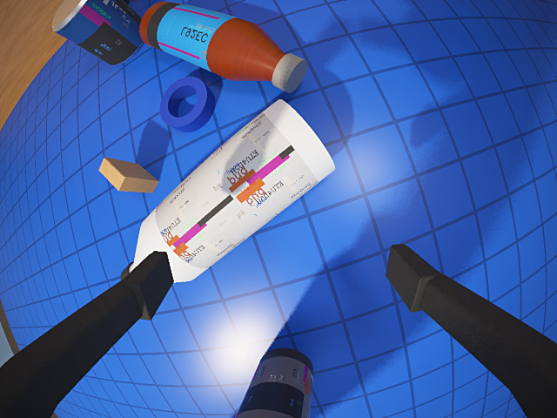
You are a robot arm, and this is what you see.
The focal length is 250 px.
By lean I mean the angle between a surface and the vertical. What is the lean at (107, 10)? 0 deg.
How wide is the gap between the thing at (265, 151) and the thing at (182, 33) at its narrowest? 0.5 inches.
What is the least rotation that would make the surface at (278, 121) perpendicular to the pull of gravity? 17 deg.
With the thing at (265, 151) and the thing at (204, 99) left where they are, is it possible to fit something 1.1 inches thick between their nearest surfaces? Yes.
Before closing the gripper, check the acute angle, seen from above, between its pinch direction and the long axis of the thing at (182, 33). 36 deg.
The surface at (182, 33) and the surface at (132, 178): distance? 5.2 inches.
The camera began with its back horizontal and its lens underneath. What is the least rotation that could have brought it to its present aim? 9 deg.
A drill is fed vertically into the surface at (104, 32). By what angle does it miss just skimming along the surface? 0 deg.
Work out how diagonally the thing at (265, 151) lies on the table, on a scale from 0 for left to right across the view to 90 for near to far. 38 deg.
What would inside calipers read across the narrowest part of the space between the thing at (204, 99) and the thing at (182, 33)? 0.4 inches.
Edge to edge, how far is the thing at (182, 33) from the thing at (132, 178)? 4.4 inches.
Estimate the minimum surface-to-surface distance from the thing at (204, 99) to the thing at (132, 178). 2.0 inches.
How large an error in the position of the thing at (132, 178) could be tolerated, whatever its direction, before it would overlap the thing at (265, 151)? 1.3 inches.
